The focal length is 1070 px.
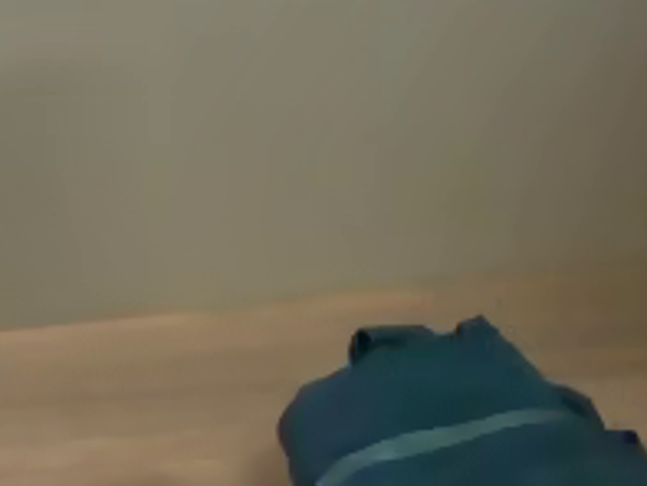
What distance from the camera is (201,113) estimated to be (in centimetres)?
58.8

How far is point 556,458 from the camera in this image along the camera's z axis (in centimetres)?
32.6

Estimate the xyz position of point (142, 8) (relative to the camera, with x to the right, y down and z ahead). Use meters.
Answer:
(-0.096, -0.122, 0.562)

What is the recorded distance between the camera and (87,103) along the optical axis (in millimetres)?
578

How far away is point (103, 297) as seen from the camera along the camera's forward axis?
624 millimetres

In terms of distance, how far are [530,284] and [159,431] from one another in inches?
9.53

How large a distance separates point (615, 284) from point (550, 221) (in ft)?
0.167

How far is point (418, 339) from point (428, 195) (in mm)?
199

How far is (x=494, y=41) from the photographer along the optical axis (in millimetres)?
593

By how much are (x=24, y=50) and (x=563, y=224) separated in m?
0.319

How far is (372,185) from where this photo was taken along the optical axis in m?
0.618

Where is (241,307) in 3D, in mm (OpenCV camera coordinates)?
(-50, 38, 629)

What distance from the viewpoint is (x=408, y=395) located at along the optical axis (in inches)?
15.13

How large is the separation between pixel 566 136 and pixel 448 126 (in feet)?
0.216

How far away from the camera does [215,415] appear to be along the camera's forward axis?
51.1 centimetres

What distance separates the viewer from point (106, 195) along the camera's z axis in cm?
59.9

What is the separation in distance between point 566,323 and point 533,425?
9.46 inches

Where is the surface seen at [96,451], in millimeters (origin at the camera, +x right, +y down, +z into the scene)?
(-107, 98, 487)
